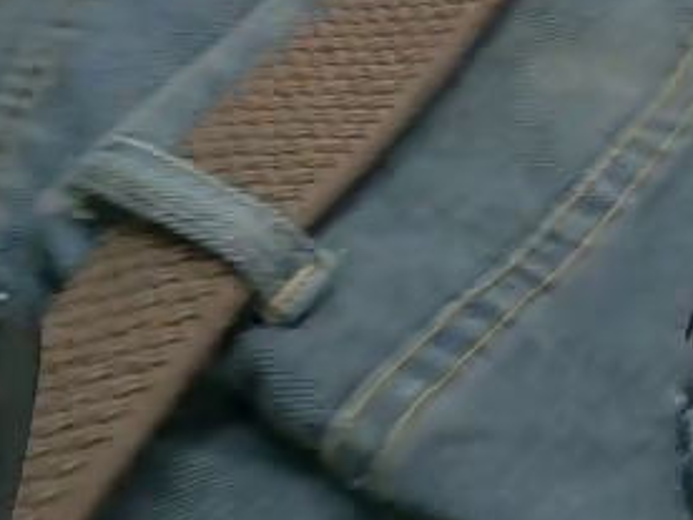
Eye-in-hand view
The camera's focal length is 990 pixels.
depth reading for the spot at pixel (3, 51): 7.9 inches
the spot at pixel (350, 234) depth value: 6.9 inches
the spot at pixel (330, 488) observed depth: 5.9 inches
the spot at pixel (408, 16) depth (from camera): 8.0 inches
the spot at pixel (21, 81) camera range: 7.7 inches
